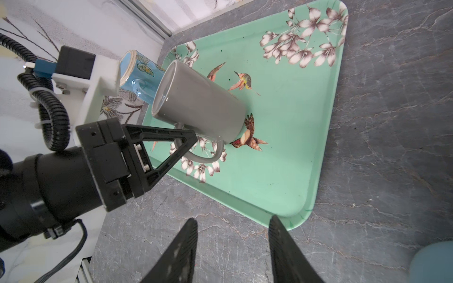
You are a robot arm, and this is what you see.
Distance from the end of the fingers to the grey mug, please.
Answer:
~5.9 inches
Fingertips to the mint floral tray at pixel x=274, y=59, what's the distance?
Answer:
~10.1 inches
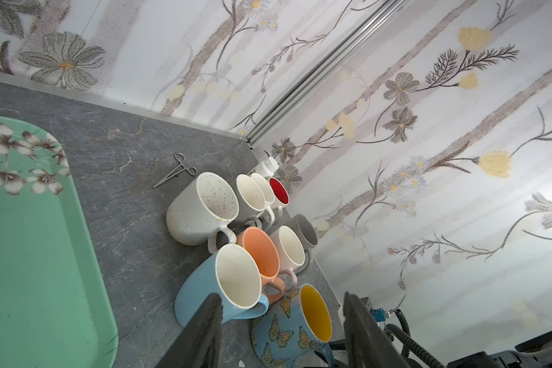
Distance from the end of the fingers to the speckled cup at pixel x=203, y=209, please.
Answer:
~11.3 inches
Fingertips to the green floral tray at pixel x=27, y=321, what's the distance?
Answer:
~10.9 inches
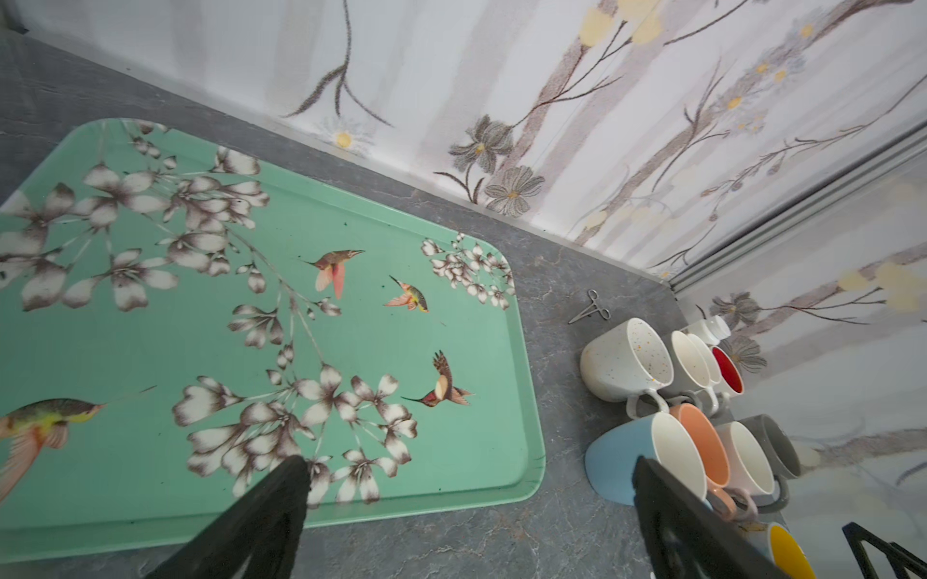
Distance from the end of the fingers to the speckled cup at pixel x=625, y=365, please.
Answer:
~14.7 inches
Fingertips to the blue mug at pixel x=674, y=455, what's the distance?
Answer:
~14.8 inches
